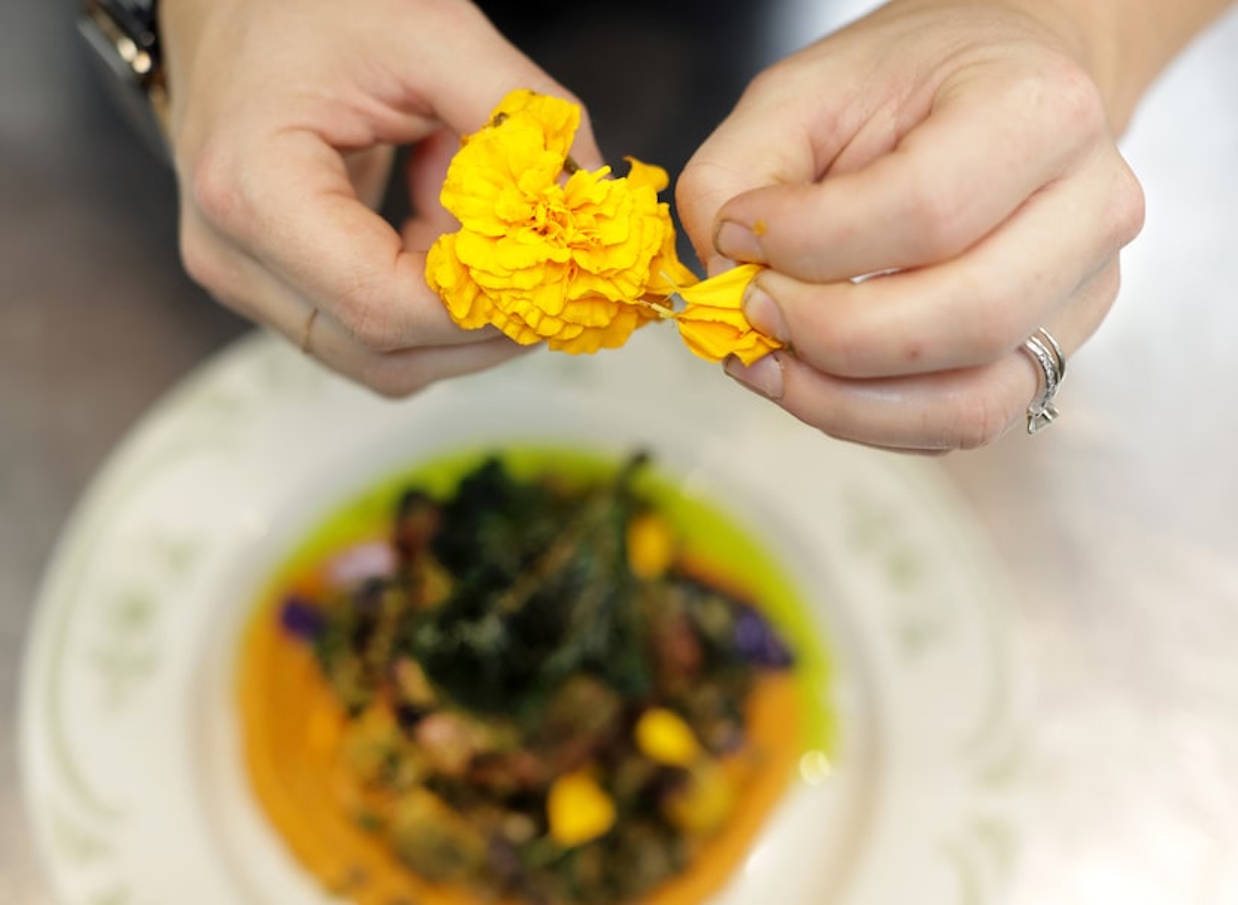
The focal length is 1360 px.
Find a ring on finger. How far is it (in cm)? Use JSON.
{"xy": [1052, 377], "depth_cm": 24.3}
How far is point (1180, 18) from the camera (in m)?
0.305
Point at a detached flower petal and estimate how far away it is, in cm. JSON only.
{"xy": [722, 318], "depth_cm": 24.4}
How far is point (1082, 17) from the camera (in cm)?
27.9
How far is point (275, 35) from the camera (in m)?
0.280
